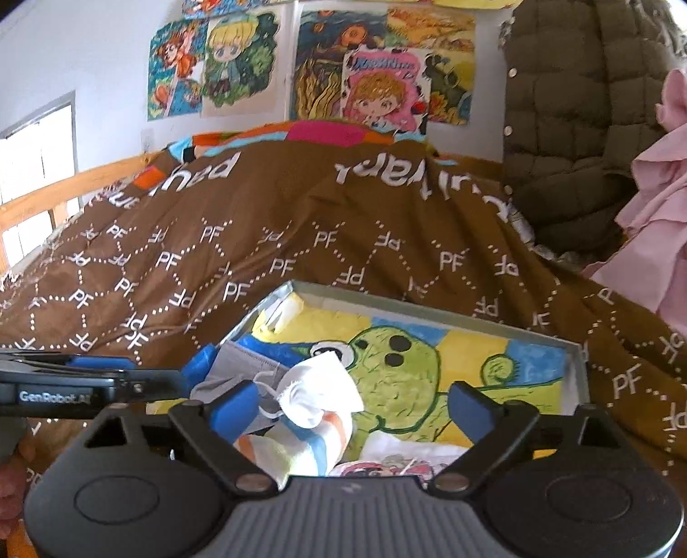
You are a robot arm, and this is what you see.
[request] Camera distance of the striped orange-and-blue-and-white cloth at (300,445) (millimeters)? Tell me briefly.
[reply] Close to 200 millimetres.
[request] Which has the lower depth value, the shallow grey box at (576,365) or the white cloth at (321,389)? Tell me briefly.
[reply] The white cloth is the nearer one.
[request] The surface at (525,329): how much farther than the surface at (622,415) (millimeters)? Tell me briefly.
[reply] Depth difference is 142 millimetres.
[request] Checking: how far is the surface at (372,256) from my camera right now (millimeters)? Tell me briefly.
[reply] Roughly 432 millimetres.
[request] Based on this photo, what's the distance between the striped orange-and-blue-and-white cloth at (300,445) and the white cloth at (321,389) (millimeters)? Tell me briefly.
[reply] About 42 millimetres, straight-line.
